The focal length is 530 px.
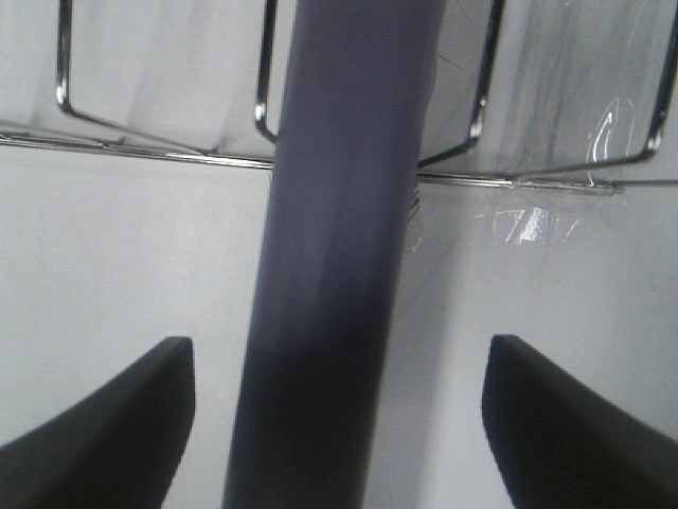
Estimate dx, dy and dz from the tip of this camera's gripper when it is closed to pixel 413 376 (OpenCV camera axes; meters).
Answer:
(0.029, 0.025, 0.091)

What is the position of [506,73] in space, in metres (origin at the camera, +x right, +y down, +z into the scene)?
(0.060, -0.058, 0.192)

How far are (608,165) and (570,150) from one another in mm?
15

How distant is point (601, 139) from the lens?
0.636 feet

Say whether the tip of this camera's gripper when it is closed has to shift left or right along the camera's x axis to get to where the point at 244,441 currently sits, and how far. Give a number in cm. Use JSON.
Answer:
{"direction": "left", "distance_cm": 1.9}

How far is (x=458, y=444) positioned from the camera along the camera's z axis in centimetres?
21.4

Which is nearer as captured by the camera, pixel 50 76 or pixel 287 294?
pixel 287 294

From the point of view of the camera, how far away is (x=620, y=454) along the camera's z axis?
0.073m

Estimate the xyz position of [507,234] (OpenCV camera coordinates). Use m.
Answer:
(0.064, 0.000, 0.201)

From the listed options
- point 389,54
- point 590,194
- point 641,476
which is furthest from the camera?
point 590,194

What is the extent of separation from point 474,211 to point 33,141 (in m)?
0.171

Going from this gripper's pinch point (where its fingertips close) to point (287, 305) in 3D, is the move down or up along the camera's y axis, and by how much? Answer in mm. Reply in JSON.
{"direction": "up", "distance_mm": 18}

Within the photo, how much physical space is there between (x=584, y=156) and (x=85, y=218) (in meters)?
0.191

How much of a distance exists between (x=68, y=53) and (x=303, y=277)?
15.5cm

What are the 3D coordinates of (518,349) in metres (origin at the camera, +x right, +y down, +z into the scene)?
(0.037, 0.023, 0.109)

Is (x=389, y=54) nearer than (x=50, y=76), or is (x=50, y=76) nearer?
(x=389, y=54)

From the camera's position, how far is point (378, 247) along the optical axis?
105mm

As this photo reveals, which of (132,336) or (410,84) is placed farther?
(132,336)

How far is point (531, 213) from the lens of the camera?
19.9cm

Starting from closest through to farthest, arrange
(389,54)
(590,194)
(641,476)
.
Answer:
1. (641,476)
2. (389,54)
3. (590,194)

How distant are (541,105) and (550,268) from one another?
0.199ft

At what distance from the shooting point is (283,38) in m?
0.195

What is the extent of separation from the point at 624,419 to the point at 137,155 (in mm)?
181

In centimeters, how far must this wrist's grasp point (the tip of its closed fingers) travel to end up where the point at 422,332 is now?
9.4

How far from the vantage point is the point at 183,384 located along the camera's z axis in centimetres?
11.0

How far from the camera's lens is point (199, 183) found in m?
0.205

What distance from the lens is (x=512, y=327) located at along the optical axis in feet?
0.677
